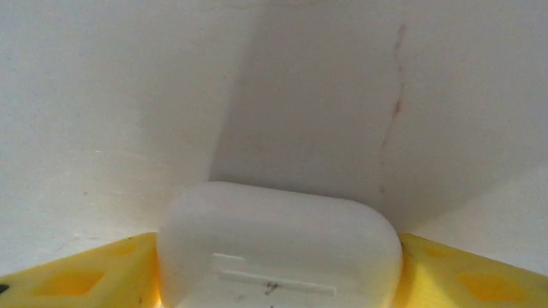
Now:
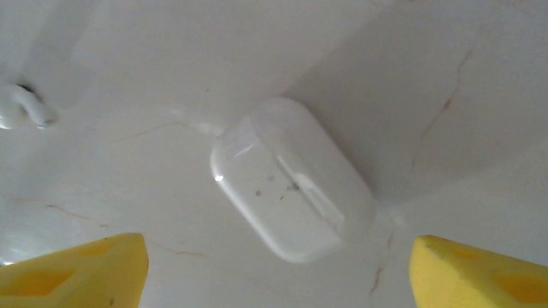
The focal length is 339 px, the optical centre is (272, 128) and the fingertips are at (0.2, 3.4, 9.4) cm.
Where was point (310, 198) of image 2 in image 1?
[299, 284]
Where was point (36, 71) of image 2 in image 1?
out of view
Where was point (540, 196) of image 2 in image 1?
out of view
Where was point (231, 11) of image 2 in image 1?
[52, 90]
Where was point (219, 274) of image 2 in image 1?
out of view
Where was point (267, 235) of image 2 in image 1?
out of view
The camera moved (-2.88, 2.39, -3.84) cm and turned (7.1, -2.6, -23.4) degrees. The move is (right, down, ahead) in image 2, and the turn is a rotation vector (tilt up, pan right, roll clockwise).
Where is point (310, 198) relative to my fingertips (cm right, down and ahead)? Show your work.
Same point in image 1: (299, 284)
Lens distortion: small
Without the rotation = (299, 284) rotated by (-7.1, 2.6, 23.4) degrees = (239, 338)
Parallax in y = 338 - 198 = 140 px
Pixels from centre = 338 - 128 = 210 px
Depth = (focal length * move down - pixels from centre * move ahead) / parallax = (339 * 2.39 - 210 * (-3.84)) / 140 = (810.21 - (-806.4)) / 140 = 1616.61 / 140 = 11.5 cm
Right of the camera = (x - centre x) * depth / focal length = (310 - 272) * 11.5 / 339 = 1.3 cm
Down from the camera = (y - centre y) * depth / focal length = (198 - 128) * 11.5 / 339 = 2.4 cm
From the fingertips = (right, down, depth) - fingertips = (1.3, 2.4, 11.5) - (0.2, 3.4, 9.4) = (1.1, -1.0, 2.1) cm
Between the fingers? no
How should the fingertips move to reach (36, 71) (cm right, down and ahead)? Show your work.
Same point in image 1: out of view, so can't triangulate
Depth: about 15.6 cm
Right of the camera: about -11.0 cm
Down from the camera: about -2.7 cm
From the fingertips = (right, down, depth) - fingertips = (-11.0, -2.7, 15.6) - (0.2, 3.4, 9.4) = (-11.2, -6.1, 6.2) cm
Between the fingers? no
